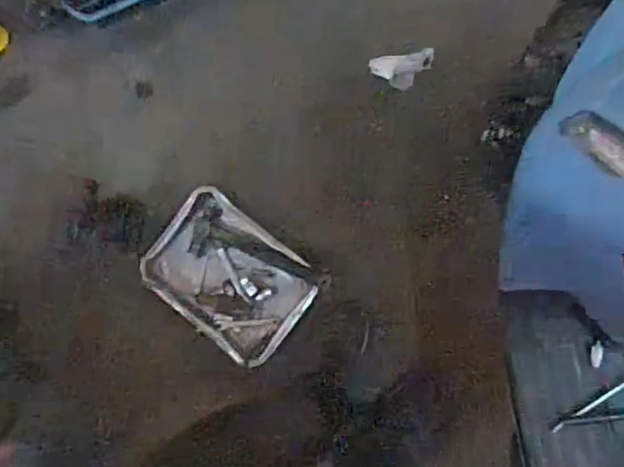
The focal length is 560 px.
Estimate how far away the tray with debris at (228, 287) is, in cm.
125.6
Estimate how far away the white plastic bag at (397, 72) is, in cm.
122.7
